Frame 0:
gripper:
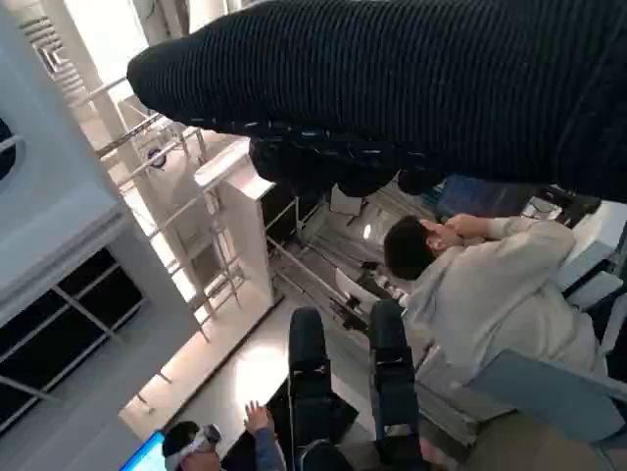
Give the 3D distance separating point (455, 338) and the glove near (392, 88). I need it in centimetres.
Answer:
115.5
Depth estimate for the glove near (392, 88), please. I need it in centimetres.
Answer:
7.1
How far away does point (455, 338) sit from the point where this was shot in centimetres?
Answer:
111.1
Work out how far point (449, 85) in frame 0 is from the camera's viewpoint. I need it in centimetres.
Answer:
6.8
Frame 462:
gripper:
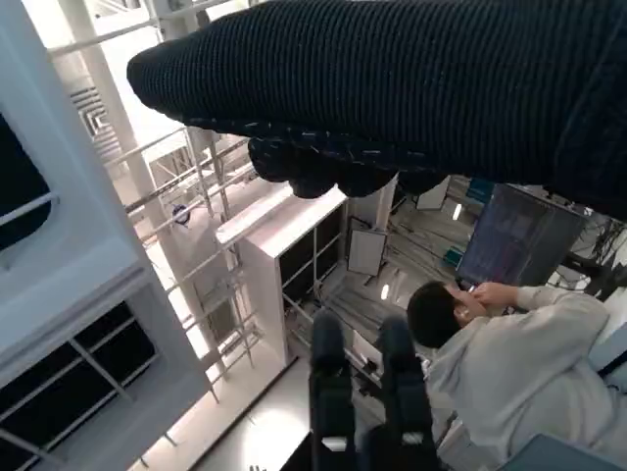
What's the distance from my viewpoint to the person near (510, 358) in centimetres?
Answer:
89.9
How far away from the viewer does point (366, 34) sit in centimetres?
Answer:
6.6
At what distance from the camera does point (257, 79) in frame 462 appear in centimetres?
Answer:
7.6
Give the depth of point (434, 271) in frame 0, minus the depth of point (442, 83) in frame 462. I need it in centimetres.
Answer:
105.8
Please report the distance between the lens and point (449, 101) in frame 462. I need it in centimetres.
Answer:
6.3
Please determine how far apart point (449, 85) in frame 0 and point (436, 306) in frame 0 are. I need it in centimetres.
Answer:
114.1
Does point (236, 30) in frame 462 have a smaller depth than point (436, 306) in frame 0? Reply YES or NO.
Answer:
YES
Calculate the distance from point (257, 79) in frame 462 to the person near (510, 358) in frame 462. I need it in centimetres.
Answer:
99.7
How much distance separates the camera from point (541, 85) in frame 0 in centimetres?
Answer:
6.1
